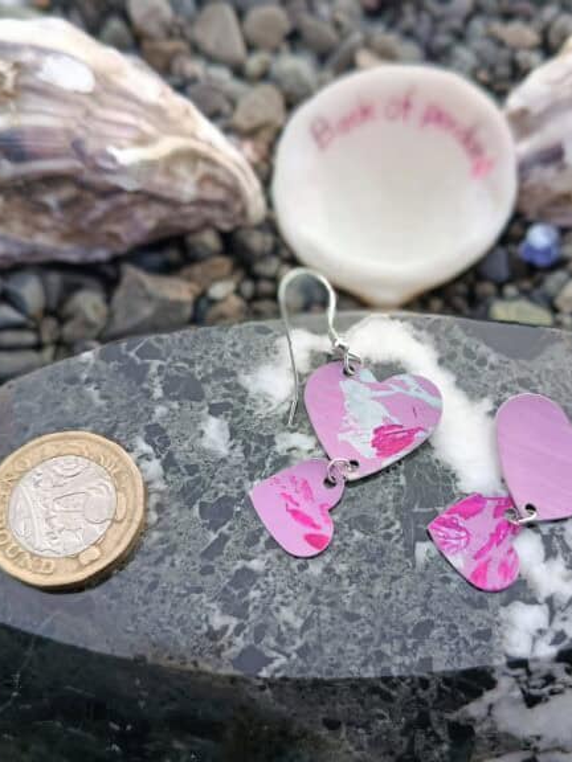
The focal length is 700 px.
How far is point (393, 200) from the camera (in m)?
0.158
